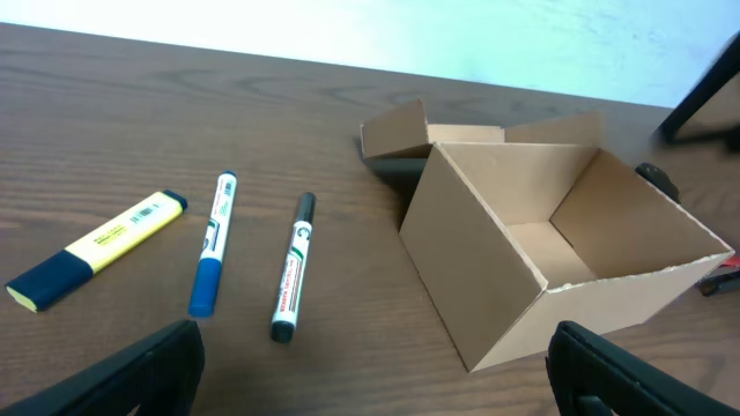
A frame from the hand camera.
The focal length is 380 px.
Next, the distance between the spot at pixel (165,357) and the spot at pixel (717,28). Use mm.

1081 mm

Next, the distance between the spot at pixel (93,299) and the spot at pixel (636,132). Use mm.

852 mm

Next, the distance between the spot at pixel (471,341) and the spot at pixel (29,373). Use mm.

254 mm

